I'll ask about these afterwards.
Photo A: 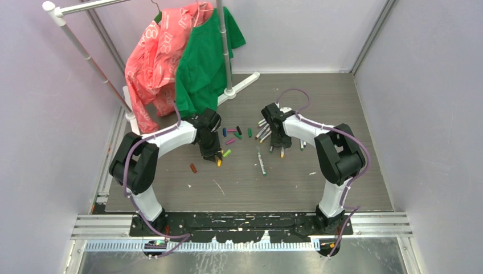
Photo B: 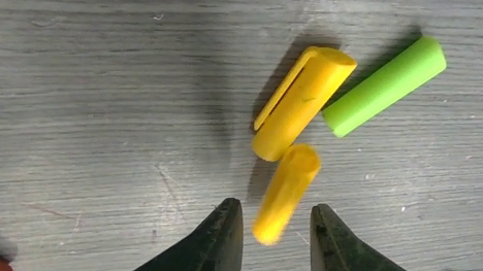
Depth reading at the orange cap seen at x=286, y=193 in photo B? 15.0 cm
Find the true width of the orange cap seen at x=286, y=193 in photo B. 1.2 cm
